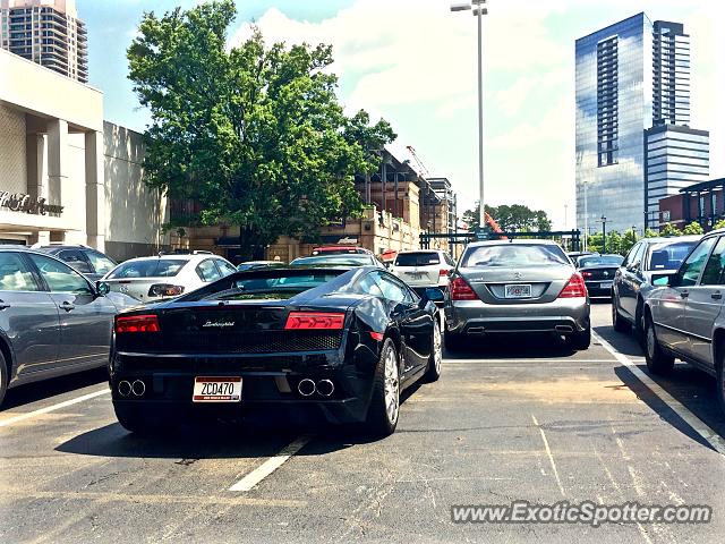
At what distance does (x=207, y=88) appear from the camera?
125ft

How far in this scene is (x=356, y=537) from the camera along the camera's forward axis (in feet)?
11.9

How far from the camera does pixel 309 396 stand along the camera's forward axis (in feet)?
16.9

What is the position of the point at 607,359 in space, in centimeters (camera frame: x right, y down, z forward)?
(316, 113, 965)

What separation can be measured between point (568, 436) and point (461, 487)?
5.05 feet

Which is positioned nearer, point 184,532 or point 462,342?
point 184,532

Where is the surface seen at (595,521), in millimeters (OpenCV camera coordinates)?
(1187, 1273, 3820)

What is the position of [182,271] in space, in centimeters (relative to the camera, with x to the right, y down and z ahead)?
(-283, -1, 1183)

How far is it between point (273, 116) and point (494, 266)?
27567 millimetres

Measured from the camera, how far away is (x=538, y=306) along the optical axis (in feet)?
31.6

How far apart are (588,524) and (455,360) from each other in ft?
20.0

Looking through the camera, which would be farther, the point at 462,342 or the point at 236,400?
the point at 462,342

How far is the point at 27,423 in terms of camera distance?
6578 mm

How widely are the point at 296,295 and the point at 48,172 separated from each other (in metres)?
31.0

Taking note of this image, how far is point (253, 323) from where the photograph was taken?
5238 mm

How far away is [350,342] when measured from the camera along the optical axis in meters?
5.29

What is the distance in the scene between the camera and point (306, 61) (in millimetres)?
38875

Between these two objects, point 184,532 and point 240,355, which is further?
point 240,355

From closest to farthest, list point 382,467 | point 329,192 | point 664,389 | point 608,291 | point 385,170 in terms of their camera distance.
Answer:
point 382,467 → point 664,389 → point 608,291 → point 329,192 → point 385,170

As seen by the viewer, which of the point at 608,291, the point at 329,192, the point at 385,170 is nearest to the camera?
the point at 608,291

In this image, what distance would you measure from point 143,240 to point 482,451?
40.4 m

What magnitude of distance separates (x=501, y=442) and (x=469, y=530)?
70.3 inches

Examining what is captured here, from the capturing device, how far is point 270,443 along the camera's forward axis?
18.3ft
